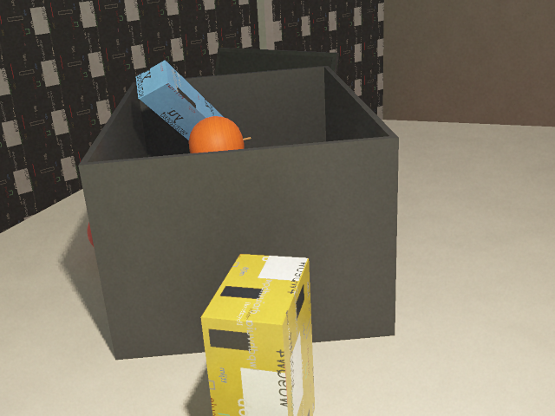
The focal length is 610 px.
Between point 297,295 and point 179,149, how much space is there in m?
0.55

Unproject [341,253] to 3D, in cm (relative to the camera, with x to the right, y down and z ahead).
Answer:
(6.4, 4.6, 62.3)

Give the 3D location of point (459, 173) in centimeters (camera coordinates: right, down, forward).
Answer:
(32.0, -6.0, 110.6)

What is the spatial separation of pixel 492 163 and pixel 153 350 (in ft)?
2.49

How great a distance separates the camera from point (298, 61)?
125.9 cm

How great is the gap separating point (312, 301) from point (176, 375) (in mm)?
159

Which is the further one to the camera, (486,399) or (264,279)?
(486,399)

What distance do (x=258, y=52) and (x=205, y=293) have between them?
0.81m

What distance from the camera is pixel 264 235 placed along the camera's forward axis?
0.61 metres

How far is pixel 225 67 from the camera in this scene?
1.38 m

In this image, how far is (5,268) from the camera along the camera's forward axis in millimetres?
861

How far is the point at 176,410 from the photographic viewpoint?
57.2 centimetres

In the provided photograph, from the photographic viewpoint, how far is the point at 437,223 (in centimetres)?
92.2

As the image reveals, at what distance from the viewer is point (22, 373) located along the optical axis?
0.63m

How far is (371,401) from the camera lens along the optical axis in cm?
57.3

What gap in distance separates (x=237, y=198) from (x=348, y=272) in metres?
0.14

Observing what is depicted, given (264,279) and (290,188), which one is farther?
(290,188)

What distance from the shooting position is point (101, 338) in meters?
0.69

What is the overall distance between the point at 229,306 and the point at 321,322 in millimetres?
229

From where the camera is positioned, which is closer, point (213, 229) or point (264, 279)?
point (264, 279)

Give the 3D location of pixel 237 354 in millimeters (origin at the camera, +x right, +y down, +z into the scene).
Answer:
(-29, 105, 439)
